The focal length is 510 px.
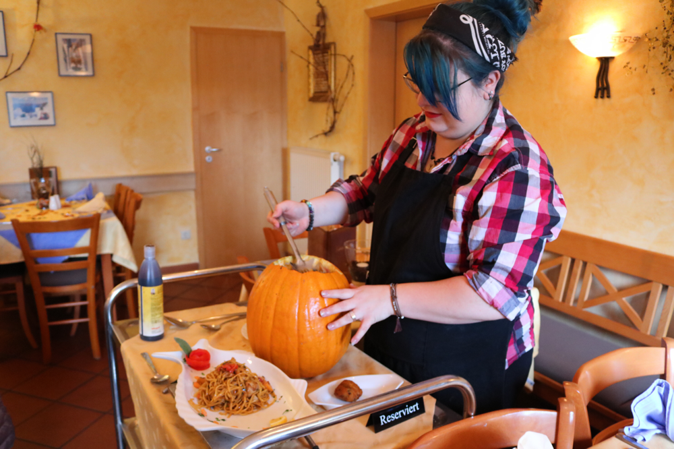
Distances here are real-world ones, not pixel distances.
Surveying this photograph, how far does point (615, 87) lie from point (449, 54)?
156 cm

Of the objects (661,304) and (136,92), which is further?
(136,92)

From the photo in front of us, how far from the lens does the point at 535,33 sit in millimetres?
2498

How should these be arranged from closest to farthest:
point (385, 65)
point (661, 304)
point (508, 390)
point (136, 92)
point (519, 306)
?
point (519, 306), point (508, 390), point (661, 304), point (385, 65), point (136, 92)

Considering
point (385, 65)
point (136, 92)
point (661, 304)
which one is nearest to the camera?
point (661, 304)

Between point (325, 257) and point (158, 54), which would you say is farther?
point (158, 54)

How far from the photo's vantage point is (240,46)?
183 inches

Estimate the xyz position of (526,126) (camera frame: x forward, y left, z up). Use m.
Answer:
(2.60, -0.97, 0.50)

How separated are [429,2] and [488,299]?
2.45m

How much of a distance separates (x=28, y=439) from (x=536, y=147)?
95.5 inches

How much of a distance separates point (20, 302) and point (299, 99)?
108 inches

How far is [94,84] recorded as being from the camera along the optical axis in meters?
4.20

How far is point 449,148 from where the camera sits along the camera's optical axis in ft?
3.93

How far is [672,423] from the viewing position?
39.0 inches

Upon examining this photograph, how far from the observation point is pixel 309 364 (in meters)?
1.05

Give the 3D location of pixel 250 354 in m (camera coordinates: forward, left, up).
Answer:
(1.06, 0.18, -0.27)

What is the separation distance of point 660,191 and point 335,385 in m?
1.78

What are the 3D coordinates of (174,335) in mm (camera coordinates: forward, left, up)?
(1262, 403, -276)

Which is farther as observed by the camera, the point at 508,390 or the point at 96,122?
the point at 96,122

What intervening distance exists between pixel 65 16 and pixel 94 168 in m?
1.21

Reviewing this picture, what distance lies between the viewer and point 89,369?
9.48ft

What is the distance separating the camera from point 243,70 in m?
4.69

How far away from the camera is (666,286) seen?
2115 millimetres
